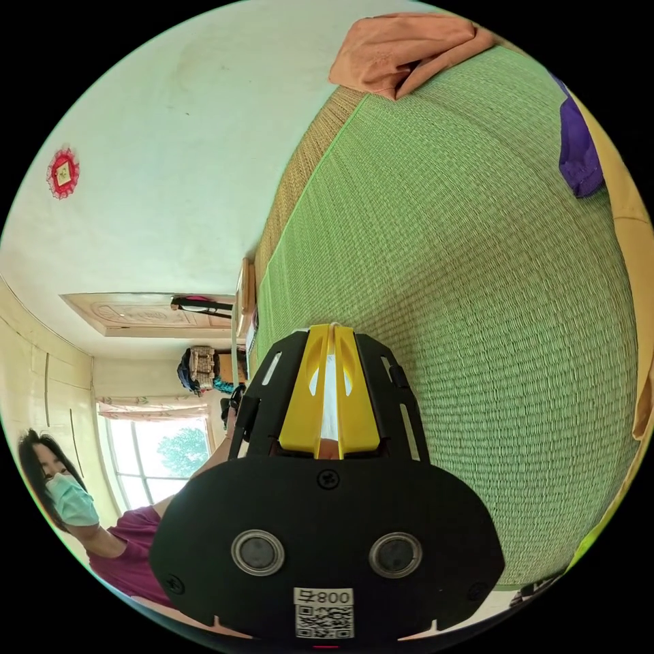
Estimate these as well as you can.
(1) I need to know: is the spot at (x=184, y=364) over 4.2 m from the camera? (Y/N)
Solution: N
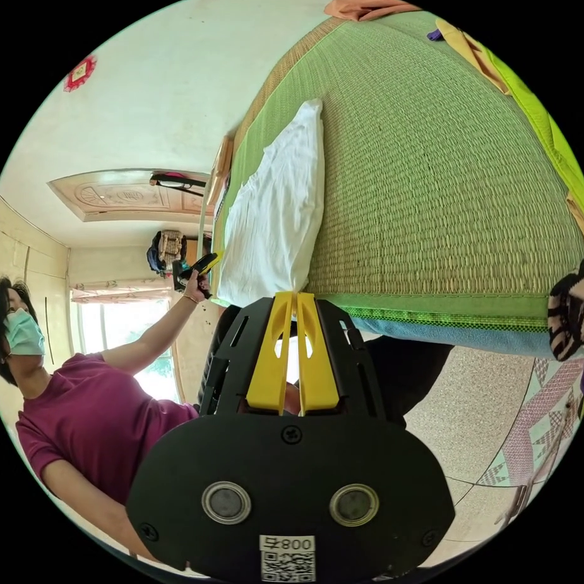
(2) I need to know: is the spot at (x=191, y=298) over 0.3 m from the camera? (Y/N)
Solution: Y
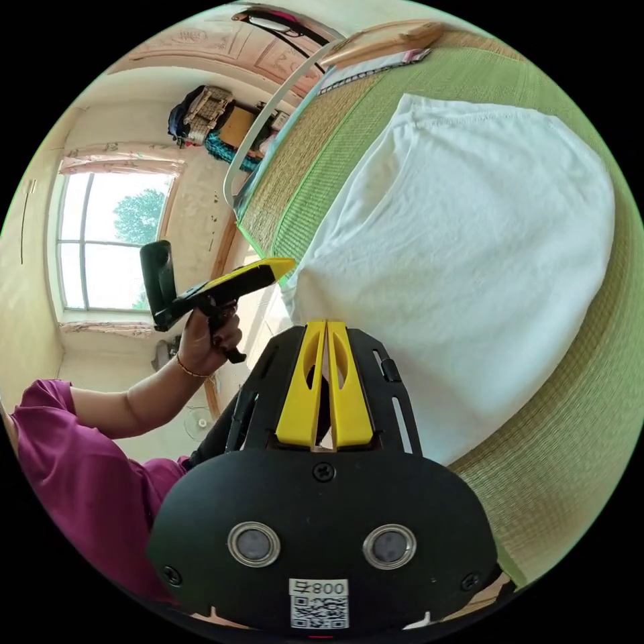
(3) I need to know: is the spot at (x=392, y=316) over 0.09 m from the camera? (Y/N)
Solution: Y
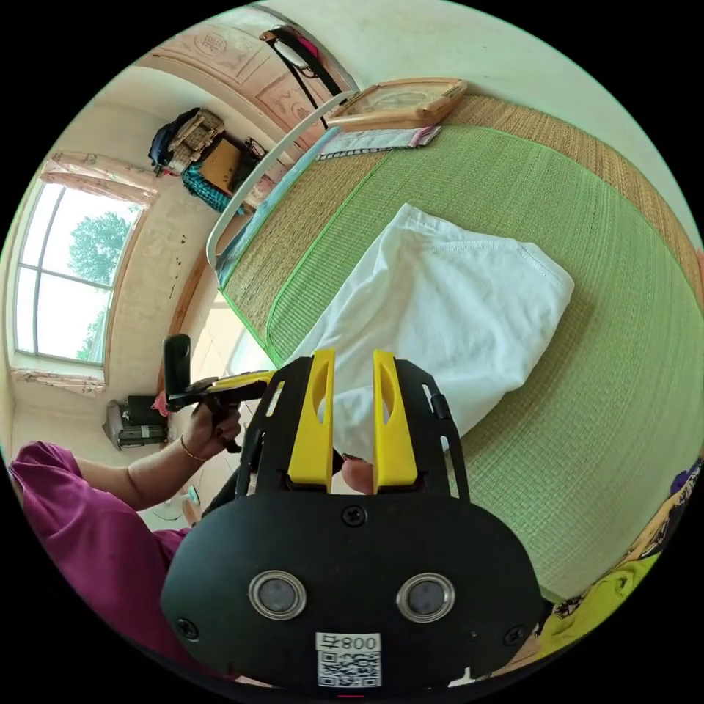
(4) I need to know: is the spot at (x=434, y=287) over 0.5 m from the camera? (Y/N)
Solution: N
